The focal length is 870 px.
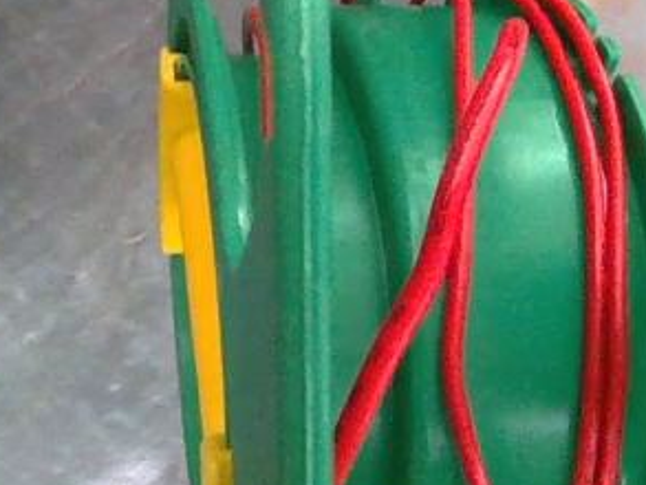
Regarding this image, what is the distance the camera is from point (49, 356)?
0.455 meters

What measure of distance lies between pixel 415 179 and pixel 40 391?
0.377 m

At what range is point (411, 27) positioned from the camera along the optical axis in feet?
0.434

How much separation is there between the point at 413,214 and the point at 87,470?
15.39 inches

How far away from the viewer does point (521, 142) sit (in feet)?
0.407

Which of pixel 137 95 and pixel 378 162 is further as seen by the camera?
pixel 137 95

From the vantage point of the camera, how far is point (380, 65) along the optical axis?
0.411 ft

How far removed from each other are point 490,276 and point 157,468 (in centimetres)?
40.7

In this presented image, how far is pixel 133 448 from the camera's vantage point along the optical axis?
48.0 cm

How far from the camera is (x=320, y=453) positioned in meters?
0.058

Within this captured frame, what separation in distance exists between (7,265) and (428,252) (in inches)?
14.91

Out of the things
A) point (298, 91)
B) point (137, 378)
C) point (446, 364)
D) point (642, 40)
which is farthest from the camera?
point (642, 40)

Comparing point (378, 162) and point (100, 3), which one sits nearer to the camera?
point (378, 162)

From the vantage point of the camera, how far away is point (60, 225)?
467mm

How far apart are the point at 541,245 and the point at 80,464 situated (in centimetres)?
39.1

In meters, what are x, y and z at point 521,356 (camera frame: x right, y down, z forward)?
(0.027, 0.016, 0.120)

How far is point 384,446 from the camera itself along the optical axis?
119 mm

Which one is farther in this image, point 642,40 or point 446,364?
point 642,40

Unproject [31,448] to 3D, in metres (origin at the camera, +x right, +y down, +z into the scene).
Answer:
(-0.149, 0.106, 0.442)

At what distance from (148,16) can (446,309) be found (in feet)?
1.471

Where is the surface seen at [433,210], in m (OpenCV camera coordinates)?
(0.014, -0.004, 0.114)

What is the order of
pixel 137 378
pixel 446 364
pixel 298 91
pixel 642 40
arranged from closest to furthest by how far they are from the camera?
pixel 298 91 < pixel 446 364 < pixel 137 378 < pixel 642 40

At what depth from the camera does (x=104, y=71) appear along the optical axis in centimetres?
49.6
